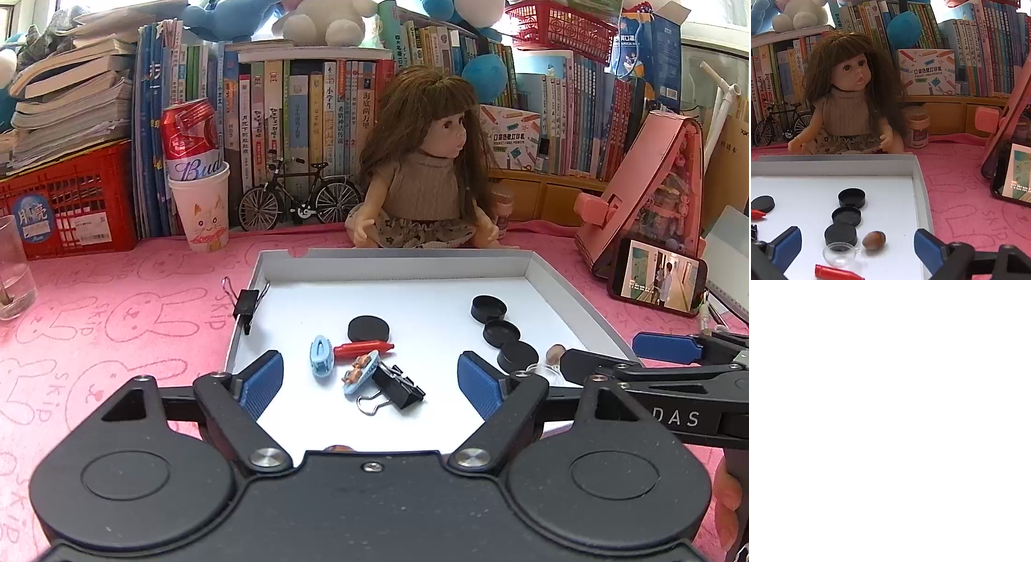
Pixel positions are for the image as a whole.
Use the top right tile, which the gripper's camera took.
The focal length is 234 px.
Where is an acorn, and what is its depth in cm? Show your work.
Position in the image: (874, 240)
Endpoints: (862, 244), (885, 238)
Apparent size = √((885 − 862)² + (244 − 238)²) = 24 px
Actual size ≈ 2.3 cm
Depth = focal length × actual size / apparent size = 234 × 2.3 / 24 = 22.4 cm
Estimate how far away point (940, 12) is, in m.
0.46
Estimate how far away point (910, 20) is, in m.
0.38
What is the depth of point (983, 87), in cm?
43.7
